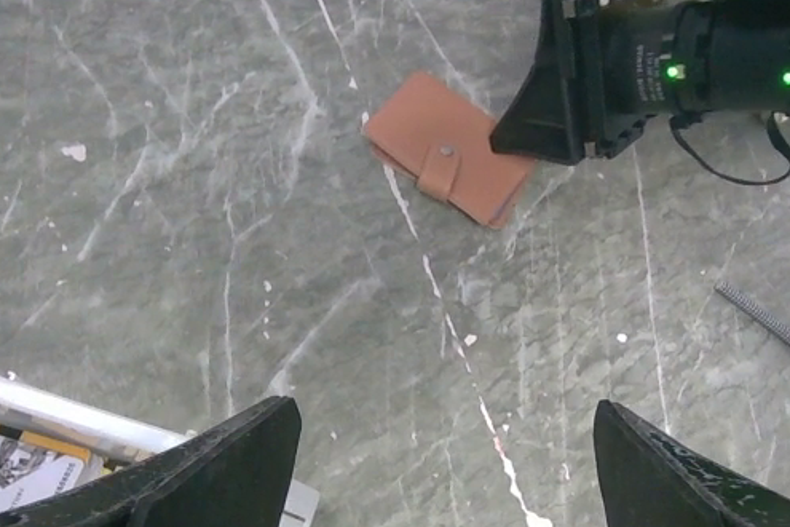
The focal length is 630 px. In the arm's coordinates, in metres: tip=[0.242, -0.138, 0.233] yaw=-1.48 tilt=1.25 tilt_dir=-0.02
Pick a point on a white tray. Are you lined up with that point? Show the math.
White tray: pixel (56, 414)
Where the gripper would land if it went straight down: (350, 506)
Error right in the image ≈ -0.130 m
Error up in the image ≈ 0.023 m
Image right, in the arm's axes = (cos(yaw), sin(yaw)) = (cos(-1.48), sin(-1.48)) = (0.091, -0.996)
Image up, in the arm's axes = (-sin(yaw), cos(yaw)) = (0.996, 0.091)
Move = error right * image right + error up * image up = -0.130 * (0.091, -0.996) + 0.023 * (0.996, 0.091) = (0.011, 0.132) m
New position = tip + move = (0.242, -0.138) + (0.011, 0.132) = (0.253, -0.006) m
Length of the move = sqrt(0.011^2 + 0.132^2) = 0.132 m
Lined up (within 0.02 m)? 0.132 >= 0.02, so no
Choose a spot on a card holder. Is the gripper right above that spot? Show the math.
Card holder: pixel (447, 170)
Where the gripper would land if it went straight down: (350, 506)
Error right in the image ≈ 0.045 m
Error up in the image ≈ 0.217 m
Image right, in the arm's axes = (cos(yaw), sin(yaw)) = (cos(-1.48), sin(-1.48)) = (0.091, -0.996)
Image up, in the arm's axes = (-sin(yaw), cos(yaw)) = (0.996, 0.091)
Move = error right * image right + error up * image up = 0.045 * (0.091, -0.996) + 0.217 * (0.996, 0.091) = (0.220, -0.025) m
New position = tip + move = (0.242, -0.138) + (0.220, -0.025) = (0.462, -0.163) m
Length of the move = sqrt(0.220^2 + (-0.025)^2) = 0.221 m
Lined up (within 0.02 m)? 0.221 >= 0.02, so no
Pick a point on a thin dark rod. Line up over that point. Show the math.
Thin dark rod: pixel (782, 334)
Where the gripper would land if it went straight down: (350, 506)
Error right in the image ≈ 0.318 m
Error up in the image ≈ 0.139 m
Image right, in the arm's axes = (cos(yaw), sin(yaw)) = (cos(-1.48), sin(-1.48)) = (0.091, -0.996)
Image up, in the arm's axes = (-sin(yaw), cos(yaw)) = (0.996, 0.091)
Move = error right * image right + error up * image up = 0.318 * (0.091, -0.996) + 0.139 * (0.996, 0.091) = (0.167, -0.304) m
New position = tip + move = (0.242, -0.138) + (0.167, -0.304) = (0.409, -0.442) m
Length of the move = sqrt(0.167^2 + (-0.304)^2) = 0.347 m
Lined up before the move (within 0.02 m)? 0.347 >= 0.02, so no
